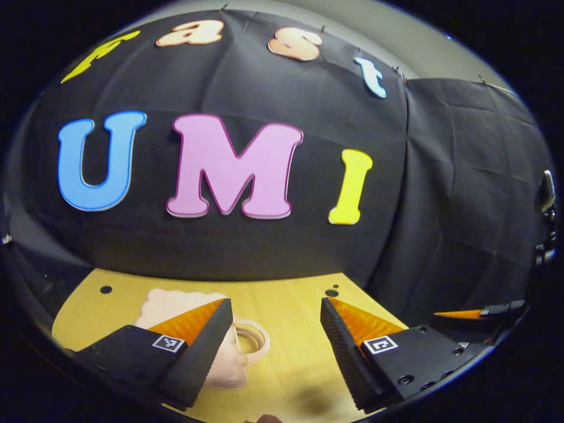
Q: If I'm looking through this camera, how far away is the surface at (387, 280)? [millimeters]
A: 755
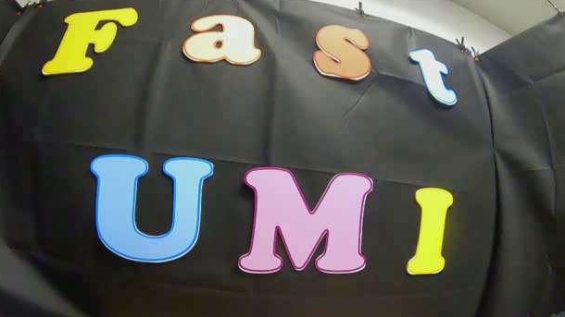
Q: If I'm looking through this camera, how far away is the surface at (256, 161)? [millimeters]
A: 785
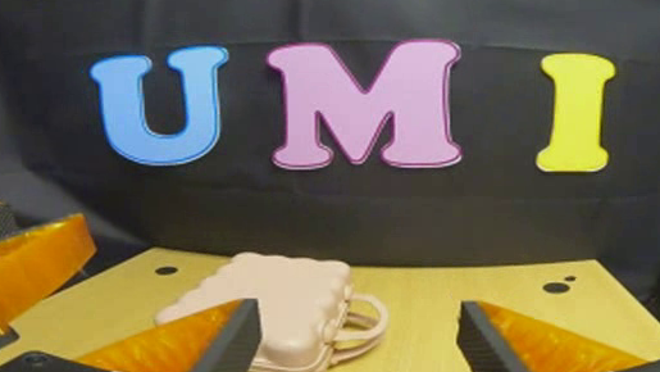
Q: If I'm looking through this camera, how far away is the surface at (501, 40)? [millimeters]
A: 704
